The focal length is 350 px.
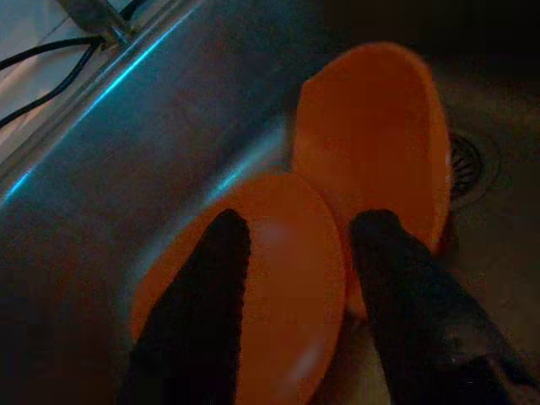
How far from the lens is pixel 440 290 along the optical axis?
63 millimetres

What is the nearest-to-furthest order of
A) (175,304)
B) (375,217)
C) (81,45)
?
(175,304) → (375,217) → (81,45)

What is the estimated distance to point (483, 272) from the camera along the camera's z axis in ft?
0.88

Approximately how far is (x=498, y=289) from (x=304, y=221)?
159 mm

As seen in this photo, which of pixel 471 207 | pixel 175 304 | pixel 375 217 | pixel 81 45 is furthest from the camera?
pixel 81 45

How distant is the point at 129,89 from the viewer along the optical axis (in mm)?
308

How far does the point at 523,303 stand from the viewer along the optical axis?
0.25 metres

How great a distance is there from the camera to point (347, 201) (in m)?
0.30

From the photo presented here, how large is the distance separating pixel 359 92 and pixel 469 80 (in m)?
0.13

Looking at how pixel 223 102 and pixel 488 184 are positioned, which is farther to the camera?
pixel 223 102

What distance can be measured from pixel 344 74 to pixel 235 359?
0.25 meters

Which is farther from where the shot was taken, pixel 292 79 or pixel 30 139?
pixel 292 79

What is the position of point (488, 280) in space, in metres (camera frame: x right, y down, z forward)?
(0.167, 0.060, 0.263)

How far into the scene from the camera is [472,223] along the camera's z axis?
28.8cm

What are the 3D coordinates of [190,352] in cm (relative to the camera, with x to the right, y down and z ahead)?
(-1.4, 2.6, 6.1)

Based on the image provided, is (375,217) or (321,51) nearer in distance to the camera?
(375,217)

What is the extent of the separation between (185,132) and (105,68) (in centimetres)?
8.9

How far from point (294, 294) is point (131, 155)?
0.20m

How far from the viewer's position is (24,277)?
0.29 m

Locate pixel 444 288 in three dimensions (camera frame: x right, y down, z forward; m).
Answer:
(0.032, 0.016, 0.064)

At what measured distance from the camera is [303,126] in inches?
13.18

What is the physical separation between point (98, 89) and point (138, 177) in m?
0.09

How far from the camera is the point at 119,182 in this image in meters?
0.33
